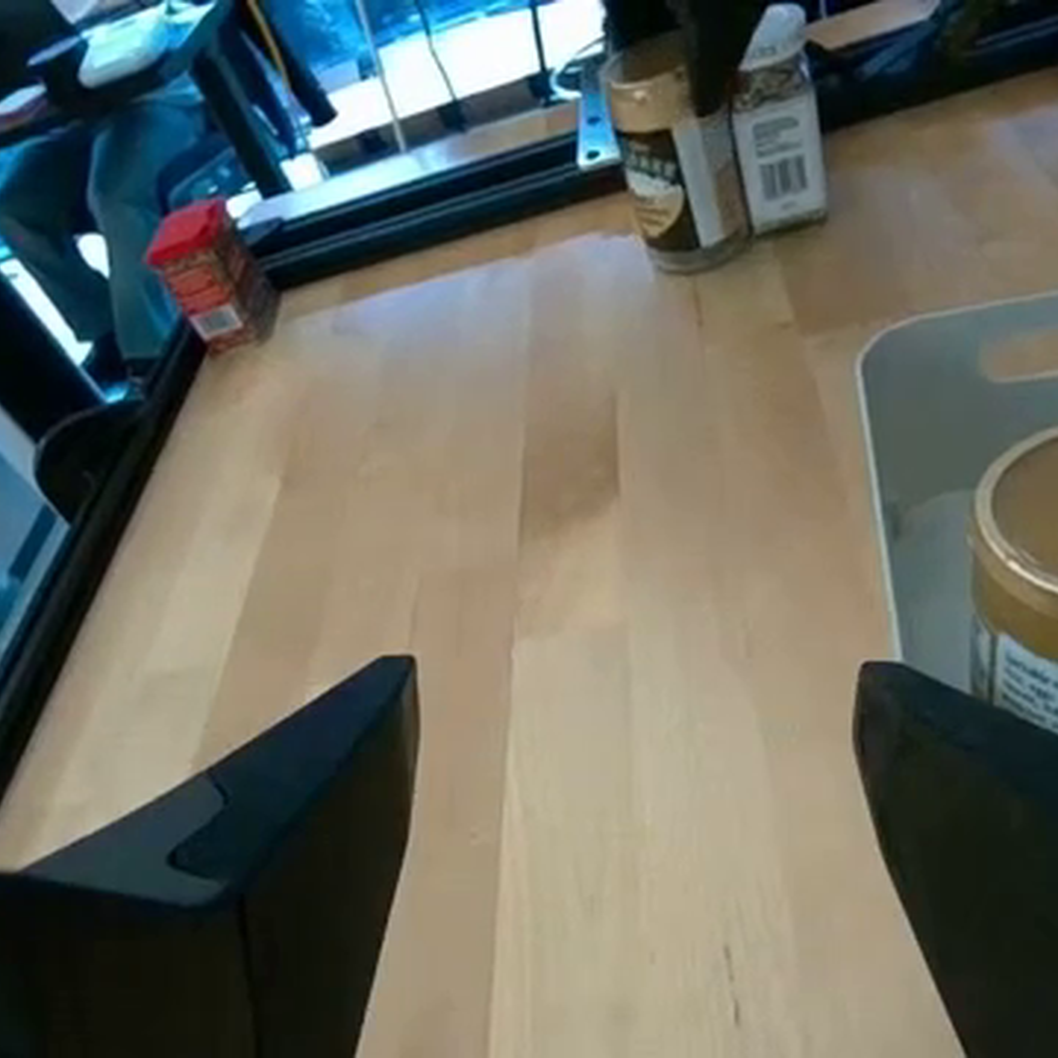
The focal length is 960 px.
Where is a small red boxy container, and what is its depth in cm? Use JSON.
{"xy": [218, 289], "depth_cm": 61.5}
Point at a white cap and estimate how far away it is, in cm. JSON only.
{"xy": [774, 45], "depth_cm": 45.7}
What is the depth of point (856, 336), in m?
0.446
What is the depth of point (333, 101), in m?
2.923
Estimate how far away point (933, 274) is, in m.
0.459
